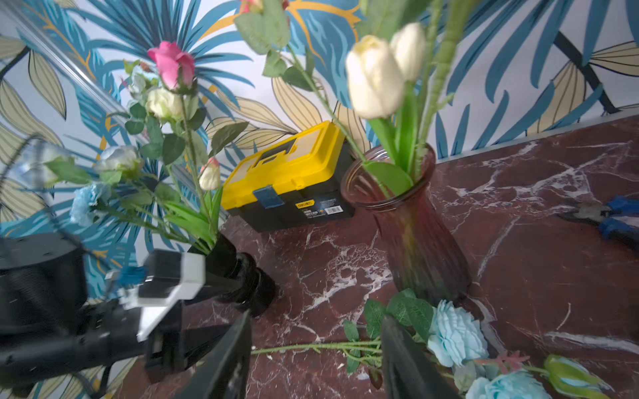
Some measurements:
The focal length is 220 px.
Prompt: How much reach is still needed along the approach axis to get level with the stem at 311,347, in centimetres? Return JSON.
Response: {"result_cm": 16.8}

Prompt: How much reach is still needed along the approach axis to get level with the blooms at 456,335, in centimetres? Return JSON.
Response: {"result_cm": 9.2}

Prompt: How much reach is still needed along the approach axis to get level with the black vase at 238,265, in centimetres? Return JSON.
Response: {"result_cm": 28.4}

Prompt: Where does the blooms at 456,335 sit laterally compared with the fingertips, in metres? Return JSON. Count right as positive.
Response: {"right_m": 0.152}

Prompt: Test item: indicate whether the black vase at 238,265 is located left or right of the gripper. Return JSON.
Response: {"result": "left"}

